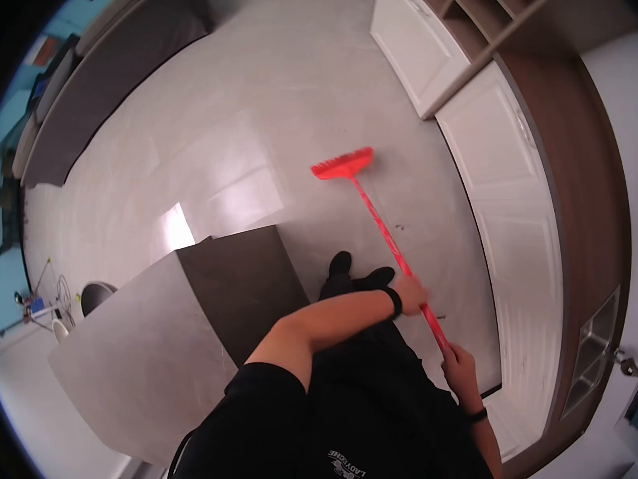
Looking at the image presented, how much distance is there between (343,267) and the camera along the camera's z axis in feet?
4.396

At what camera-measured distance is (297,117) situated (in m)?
1.278

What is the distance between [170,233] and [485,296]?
2.125m

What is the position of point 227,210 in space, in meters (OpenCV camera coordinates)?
(-0.557, -0.180, 1.407)

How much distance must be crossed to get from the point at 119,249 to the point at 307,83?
1.793 m

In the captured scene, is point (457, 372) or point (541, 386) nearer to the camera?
point (457, 372)

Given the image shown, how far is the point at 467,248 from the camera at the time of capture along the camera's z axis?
128.5 cm

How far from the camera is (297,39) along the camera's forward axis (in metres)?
1.217

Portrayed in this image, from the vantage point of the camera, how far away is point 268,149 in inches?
52.25

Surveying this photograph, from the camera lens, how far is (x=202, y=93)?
124.6 centimetres

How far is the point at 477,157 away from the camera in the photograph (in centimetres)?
92.8

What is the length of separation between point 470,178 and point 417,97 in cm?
54.0

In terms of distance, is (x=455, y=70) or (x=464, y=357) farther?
(x=455, y=70)

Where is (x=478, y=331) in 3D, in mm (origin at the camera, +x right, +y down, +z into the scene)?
(1109, 642, 1365)

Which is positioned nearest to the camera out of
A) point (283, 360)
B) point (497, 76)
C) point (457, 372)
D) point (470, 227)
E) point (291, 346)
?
point (283, 360)

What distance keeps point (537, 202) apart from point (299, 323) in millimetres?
913

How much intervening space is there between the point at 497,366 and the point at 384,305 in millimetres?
1631

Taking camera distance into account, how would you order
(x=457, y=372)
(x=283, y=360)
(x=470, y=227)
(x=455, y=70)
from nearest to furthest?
(x=283, y=360)
(x=457, y=372)
(x=455, y=70)
(x=470, y=227)

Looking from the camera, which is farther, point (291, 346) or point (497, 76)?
point (497, 76)

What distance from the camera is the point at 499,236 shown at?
98.1 cm

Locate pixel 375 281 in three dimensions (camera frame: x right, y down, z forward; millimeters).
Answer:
(320, 239, 1354)

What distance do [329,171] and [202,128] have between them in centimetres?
86.3

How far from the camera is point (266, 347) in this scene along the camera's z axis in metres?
0.306
